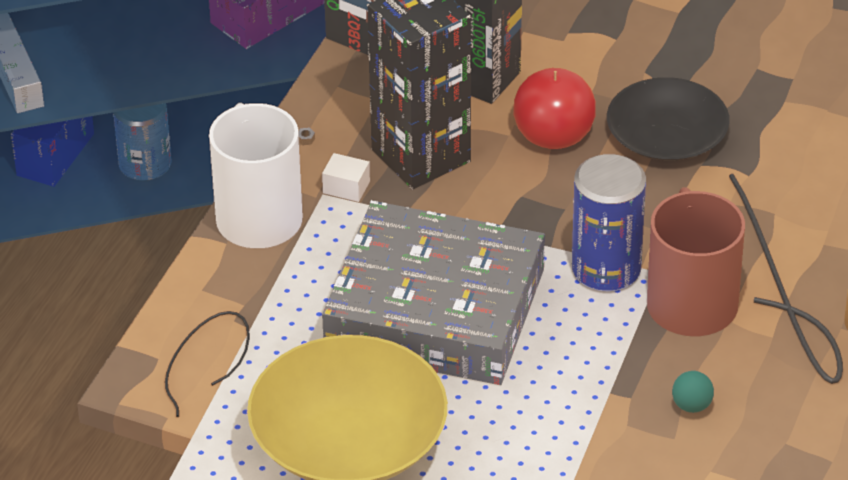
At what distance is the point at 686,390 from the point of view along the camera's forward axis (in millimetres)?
2849

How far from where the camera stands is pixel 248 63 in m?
4.31

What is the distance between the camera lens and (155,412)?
2882mm

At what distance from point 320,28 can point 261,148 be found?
4.349 ft

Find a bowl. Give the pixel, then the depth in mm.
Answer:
(668, 118), 3155 mm

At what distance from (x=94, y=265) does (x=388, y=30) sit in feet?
4.67

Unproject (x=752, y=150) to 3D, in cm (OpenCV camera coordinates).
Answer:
(32.4, -8.8, 312.6)

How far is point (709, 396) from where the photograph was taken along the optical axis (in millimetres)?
2854

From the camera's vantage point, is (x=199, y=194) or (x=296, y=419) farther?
(x=199, y=194)

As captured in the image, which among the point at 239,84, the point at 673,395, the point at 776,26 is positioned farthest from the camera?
the point at 239,84

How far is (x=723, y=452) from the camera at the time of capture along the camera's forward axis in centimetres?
283.9

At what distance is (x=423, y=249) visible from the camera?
296.0cm

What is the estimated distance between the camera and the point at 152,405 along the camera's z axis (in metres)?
2.89

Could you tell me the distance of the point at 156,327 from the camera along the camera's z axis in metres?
2.96

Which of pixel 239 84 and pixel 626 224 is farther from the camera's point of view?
pixel 239 84

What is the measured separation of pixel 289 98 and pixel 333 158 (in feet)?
0.43

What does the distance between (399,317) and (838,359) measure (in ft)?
1.33

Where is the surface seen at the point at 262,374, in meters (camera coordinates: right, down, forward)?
(-0.145, 0.121, 2.849)
